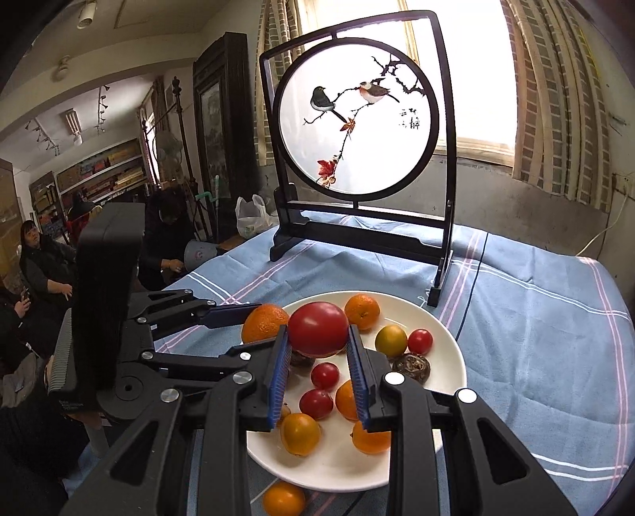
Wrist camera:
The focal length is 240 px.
What's the camera depth reading for the point at (382, 247)?
(A) 30.3 in
(B) 53.8 in
(C) 95.8 in
(D) 17.0 in
D
Estimate the true distance between the point at (491, 353) and the point at (291, 222).
(A) 18.3 in
(B) 82.0 in
(C) 8.7 in
(D) 38.8 in
A
In the actual world, the point at (262, 191) is how far from the point at (373, 357)?
(A) 121.6 in
(B) 67.7 in
B
